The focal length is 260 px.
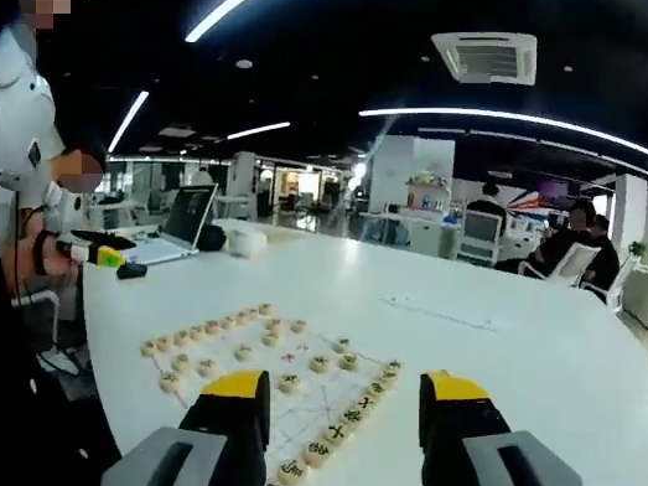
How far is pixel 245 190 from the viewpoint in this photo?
19.733 ft

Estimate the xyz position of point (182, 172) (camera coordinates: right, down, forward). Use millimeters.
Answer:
(-3498, -1733, 5627)

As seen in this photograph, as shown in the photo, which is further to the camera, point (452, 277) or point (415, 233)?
point (415, 233)

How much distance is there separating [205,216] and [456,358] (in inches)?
33.25

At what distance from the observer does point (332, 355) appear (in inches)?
14.42

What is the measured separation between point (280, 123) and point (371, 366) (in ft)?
18.282

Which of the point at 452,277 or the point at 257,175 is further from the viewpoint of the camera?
the point at 257,175

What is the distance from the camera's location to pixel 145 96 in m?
3.222

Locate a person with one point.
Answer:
(56, 260)

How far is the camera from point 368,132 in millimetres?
5349

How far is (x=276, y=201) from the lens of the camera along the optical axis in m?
6.071

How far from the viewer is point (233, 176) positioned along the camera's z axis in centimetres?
595.4

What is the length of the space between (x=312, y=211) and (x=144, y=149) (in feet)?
15.826

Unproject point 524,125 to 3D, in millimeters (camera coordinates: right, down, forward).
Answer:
(3320, -2040, 3117)

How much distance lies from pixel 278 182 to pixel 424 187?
3469 millimetres

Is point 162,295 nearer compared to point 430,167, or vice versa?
point 162,295

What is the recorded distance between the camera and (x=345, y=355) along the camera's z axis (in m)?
0.349

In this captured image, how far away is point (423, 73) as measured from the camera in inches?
99.12
